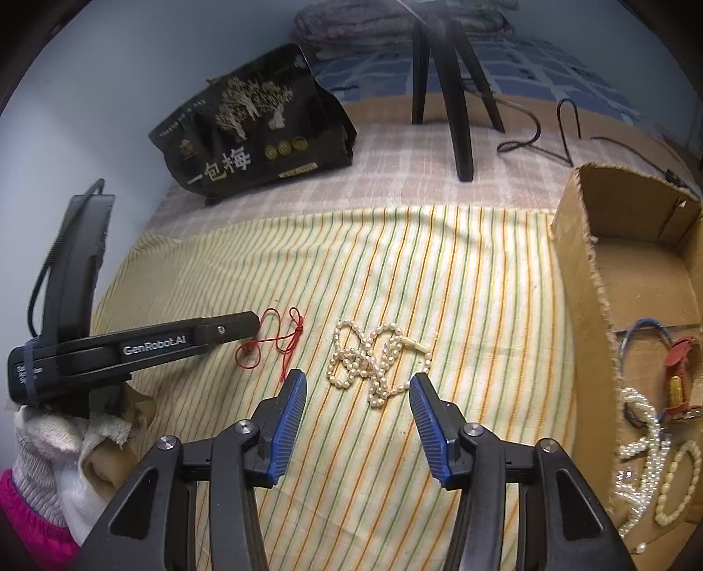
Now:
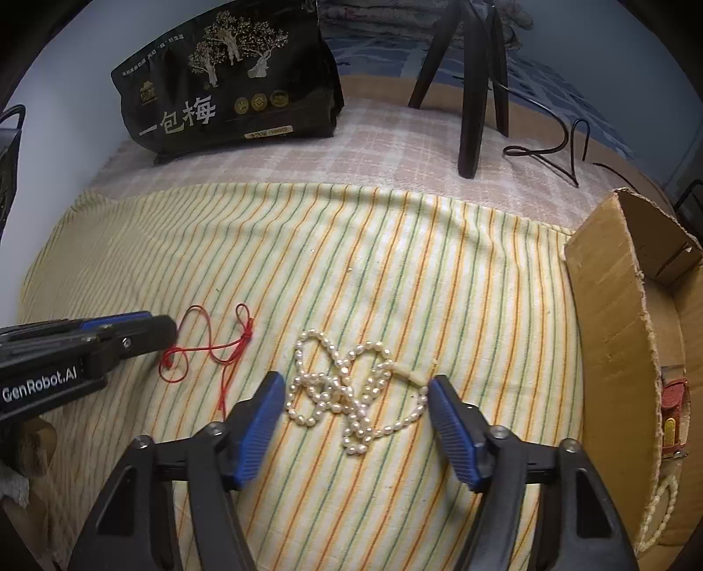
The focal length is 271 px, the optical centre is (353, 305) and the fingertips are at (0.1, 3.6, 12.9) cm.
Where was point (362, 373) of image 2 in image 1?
[381, 347]
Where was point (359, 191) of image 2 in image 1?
[372, 212]
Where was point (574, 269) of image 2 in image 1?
[558, 246]
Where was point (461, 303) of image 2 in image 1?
[455, 288]
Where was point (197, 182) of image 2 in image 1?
[247, 219]
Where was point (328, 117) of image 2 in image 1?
[344, 149]
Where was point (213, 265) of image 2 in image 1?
[271, 282]
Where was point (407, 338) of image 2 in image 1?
[414, 319]
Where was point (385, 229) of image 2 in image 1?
[394, 239]
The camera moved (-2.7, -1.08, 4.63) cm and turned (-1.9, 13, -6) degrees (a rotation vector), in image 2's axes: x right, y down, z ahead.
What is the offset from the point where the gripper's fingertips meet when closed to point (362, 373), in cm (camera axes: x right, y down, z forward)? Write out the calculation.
Same point in image 1: (381, 347)
Lens distortion: small
Without the rotation = (381, 347) rotated by (1.9, -13, 6) degrees = (315, 337)
Shift in x = 315 - 362 = -47 px
Pixels from centre = 315 - 353 = -38 px
Depth = (focal length × move right - pixels from centre × move ahead) / shift = (271 × (-2.7) - (-38) × 4.63) / (-47) = (-731.7 - (-175.94)) / (-47) = -555.76 / (-47) = 11.8 cm
Right of the camera = (x - centre x) × depth / focal length = (362 - 353) × 11.8 / 271 = 0.4 cm
Down from the camera = (y - centre y) × depth / focal length = (373 - 305) × 11.8 / 271 = 3.0 cm
Offset = (right, down, depth) - fingertips = (0.4, 3.0, 11.8) - (0.1, 3.6, 12.9) = (0.3, -0.6, -1.1) cm
Between the fingers? yes
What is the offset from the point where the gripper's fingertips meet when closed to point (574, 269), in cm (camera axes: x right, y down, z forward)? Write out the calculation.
Same point in image 1: (558, 246)
Lens distortion: too large to triangulate
Depth ≈ 12.5 cm
Right of the camera ≈ 13.6 cm
Down from the camera ≈ -2.2 cm
Offset = (right, down, depth) - fingertips = (13.6, -2.2, 12.5) - (0.1, 3.6, 12.9) = (13.5, -5.8, -0.4) cm
Between the fingers? no
